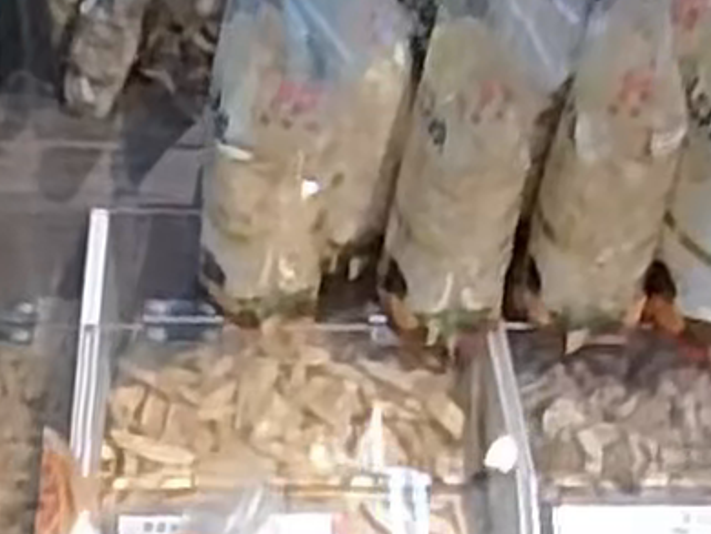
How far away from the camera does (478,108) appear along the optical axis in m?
0.597

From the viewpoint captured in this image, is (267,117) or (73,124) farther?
(73,124)

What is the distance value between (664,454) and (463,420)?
0.396 ft

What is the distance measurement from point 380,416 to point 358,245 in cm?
8.6

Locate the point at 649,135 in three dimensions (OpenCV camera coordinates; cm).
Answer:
(12.7, -5.6, 61.5)

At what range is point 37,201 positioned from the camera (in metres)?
0.761

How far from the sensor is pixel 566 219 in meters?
0.654

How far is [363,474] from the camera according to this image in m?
0.678

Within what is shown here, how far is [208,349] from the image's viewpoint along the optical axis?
0.738 metres

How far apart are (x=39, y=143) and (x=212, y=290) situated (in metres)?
0.165

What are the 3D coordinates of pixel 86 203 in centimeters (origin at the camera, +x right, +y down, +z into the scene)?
(-14.2, -3.3, 75.7)

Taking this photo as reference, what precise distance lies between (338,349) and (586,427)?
0.136 metres

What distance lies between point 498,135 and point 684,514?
0.189 metres

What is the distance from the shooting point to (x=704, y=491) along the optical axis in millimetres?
725

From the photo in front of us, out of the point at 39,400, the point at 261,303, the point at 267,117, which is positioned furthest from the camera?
the point at 39,400

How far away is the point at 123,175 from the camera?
2.521ft

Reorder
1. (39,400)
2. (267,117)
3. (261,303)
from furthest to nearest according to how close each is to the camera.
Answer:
(39,400), (261,303), (267,117)

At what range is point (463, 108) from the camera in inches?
23.74

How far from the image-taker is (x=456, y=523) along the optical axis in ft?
2.223

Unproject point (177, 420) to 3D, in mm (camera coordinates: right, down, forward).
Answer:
(-89, 77, 704)

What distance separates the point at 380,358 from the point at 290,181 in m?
0.134

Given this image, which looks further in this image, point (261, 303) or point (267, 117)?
point (261, 303)
